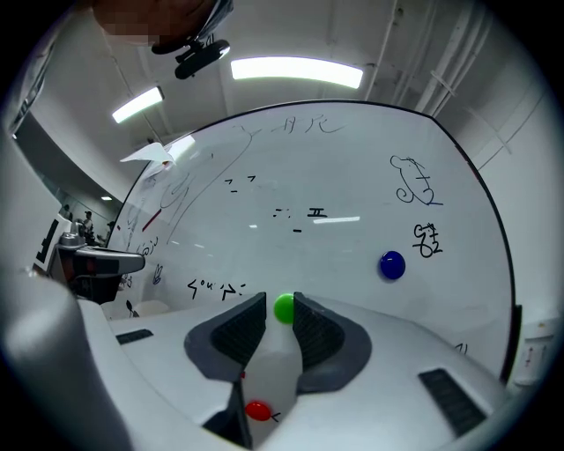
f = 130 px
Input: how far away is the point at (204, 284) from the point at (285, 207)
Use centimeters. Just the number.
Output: 14.9
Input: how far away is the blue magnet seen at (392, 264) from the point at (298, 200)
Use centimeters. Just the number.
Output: 13.4
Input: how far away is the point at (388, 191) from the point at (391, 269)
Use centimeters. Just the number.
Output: 10.6
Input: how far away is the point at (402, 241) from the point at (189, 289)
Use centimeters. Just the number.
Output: 27.9
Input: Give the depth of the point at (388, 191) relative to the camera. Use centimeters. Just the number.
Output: 15.2
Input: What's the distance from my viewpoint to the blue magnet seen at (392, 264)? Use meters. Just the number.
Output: 0.112
